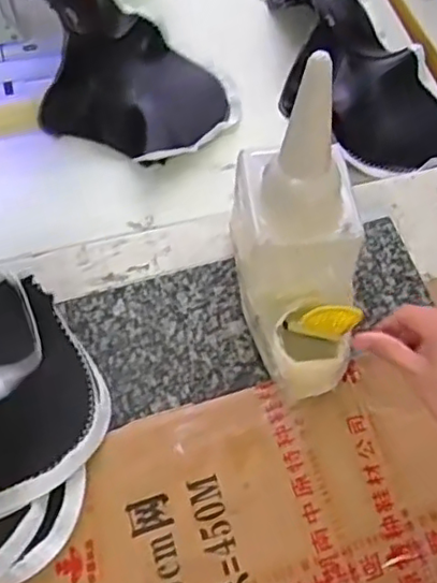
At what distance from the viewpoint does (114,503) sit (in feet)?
1.883

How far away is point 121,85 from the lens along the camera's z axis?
79.4 cm

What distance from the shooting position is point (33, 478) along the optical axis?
0.564 m

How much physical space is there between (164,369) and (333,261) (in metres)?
0.190

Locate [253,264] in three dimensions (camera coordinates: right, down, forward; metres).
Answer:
(0.032, -0.024, 0.590)

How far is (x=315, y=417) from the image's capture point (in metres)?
0.611

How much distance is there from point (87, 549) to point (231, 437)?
0.478 ft

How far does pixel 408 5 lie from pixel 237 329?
560mm

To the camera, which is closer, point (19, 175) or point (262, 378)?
point (262, 378)

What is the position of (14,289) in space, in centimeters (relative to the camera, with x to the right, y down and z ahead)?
(-17.3, -0.3, 57.4)

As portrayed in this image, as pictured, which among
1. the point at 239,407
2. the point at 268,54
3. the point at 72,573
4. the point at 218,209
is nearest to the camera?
the point at 72,573

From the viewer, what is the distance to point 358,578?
1.839 feet

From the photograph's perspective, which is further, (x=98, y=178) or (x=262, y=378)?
(x=98, y=178)

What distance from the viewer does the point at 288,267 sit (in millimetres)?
585

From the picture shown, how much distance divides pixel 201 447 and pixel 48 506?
0.132 meters

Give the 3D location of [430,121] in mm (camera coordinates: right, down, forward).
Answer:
(268, -215, 811)

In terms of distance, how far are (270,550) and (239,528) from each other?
30 millimetres

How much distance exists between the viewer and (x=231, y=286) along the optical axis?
67.4cm

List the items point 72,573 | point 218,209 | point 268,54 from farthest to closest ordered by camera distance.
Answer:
point 268,54
point 218,209
point 72,573

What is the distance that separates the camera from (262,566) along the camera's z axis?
1.837ft

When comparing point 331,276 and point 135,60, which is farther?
point 135,60

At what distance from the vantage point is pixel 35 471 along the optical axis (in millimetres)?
564

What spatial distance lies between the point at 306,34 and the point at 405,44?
0.142 meters
